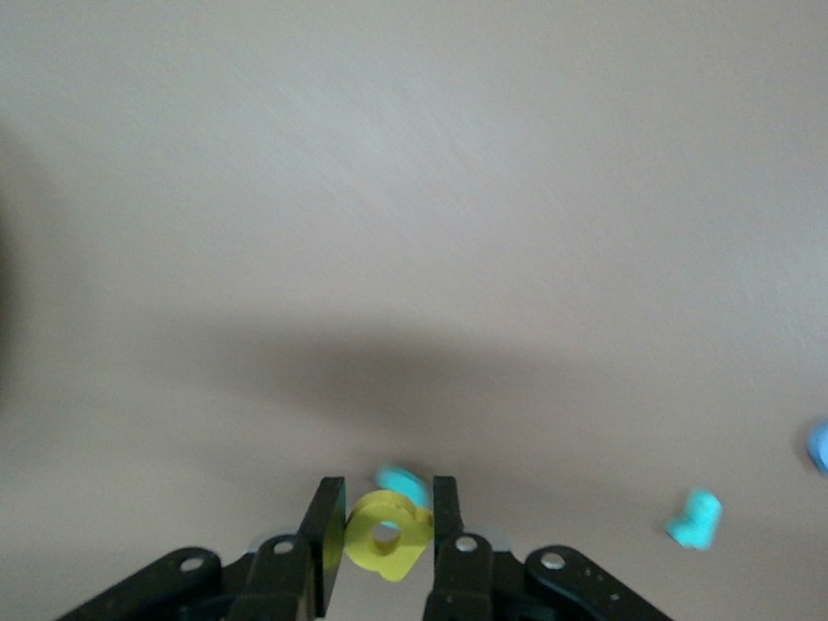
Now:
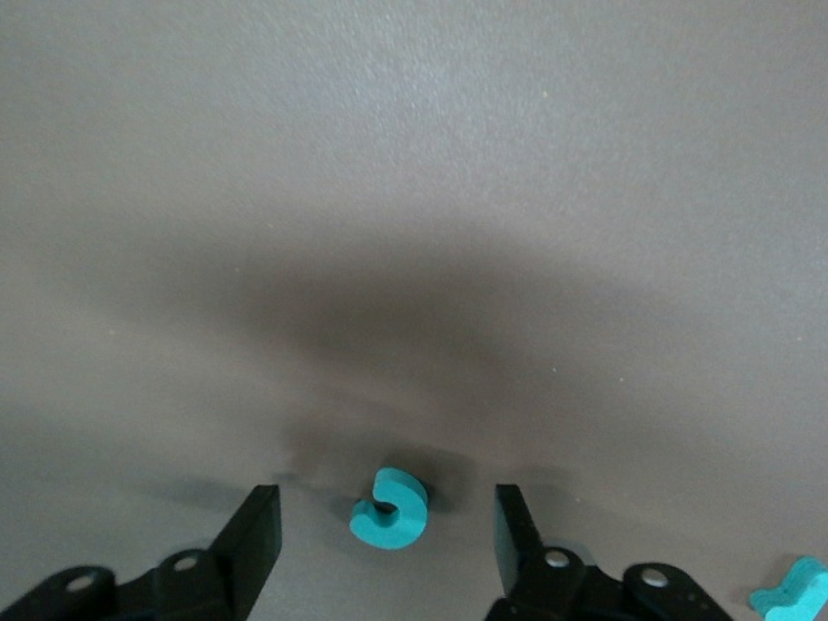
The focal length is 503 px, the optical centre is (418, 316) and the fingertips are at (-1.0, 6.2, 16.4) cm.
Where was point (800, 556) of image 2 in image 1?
[692, 488]
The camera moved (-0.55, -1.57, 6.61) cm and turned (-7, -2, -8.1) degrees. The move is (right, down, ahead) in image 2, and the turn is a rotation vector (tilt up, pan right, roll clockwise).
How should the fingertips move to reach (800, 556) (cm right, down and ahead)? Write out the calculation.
Same point in image 1: (692, 488)
Lens distortion: small
Corrected for the turn = (692, 488) rotated by (7, 2, 8.1) degrees = (682, 461)
Disparity in x = 682 - 800 = -118 px
Pixels from centre = 682 - 418 = 264 px
Depth = (focal length * move right - pixels from centre * move ahead) / disparity = (503 * (-0.55) - 264 * 6.61) / (-118) = (-276.65 - 1745.04) / (-118) = -2021.69 / (-118) = 17.1 cm
Right of the camera ~ 13.1 cm
Down from the camera ~ 8.3 cm
From the fingertips = (right, down, depth) - fingertips = (13.1, 8.3, 17.1) - (-1.0, 6.2, 16.4) = (14.1, 2.1, 0.7) cm
Is that point where the fingertips would close? no
